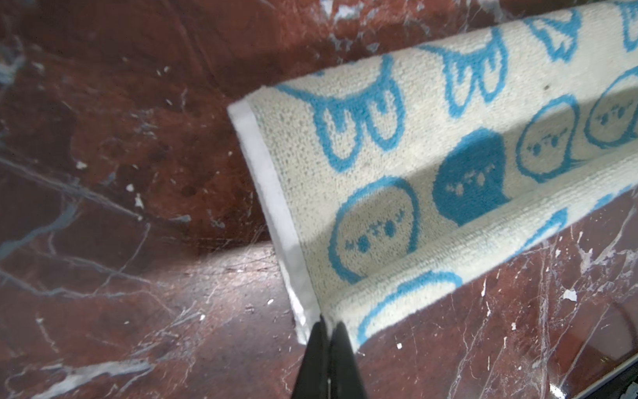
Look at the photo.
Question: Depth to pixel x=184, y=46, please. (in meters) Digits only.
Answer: 0.094

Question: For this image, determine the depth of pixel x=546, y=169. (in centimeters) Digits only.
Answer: 13.5

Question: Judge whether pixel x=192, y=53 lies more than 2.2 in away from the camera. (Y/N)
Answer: Y

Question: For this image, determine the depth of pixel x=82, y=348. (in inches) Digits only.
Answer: 4.5

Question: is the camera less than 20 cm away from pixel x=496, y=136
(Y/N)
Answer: Y

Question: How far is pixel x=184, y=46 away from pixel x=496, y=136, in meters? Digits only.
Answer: 0.139

